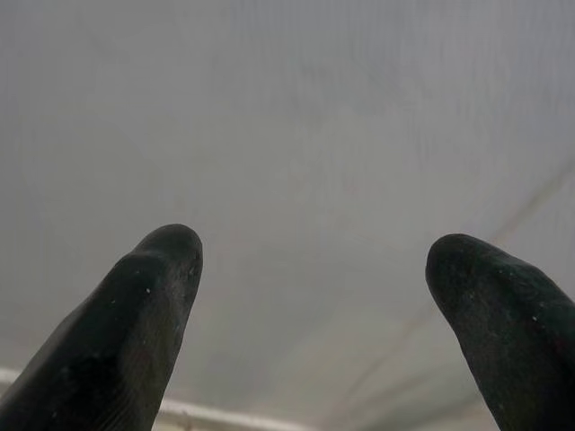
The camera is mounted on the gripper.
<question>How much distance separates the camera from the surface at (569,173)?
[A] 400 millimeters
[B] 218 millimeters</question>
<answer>[B] 218 millimeters</answer>
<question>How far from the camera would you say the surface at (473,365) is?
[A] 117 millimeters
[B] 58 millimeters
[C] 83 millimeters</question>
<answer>[C] 83 millimeters</answer>
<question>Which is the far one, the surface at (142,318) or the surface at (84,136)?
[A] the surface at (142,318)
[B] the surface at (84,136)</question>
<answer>[B] the surface at (84,136)</answer>
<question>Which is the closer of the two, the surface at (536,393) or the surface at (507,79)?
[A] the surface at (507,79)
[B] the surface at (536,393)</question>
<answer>[B] the surface at (536,393)</answer>
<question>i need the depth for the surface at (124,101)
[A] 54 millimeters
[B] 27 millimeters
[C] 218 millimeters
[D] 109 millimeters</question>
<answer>[C] 218 millimeters</answer>
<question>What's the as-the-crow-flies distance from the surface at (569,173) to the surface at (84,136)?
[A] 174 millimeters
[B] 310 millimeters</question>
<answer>[B] 310 millimeters</answer>
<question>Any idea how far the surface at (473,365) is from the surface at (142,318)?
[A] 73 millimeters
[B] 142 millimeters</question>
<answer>[A] 73 millimeters</answer>
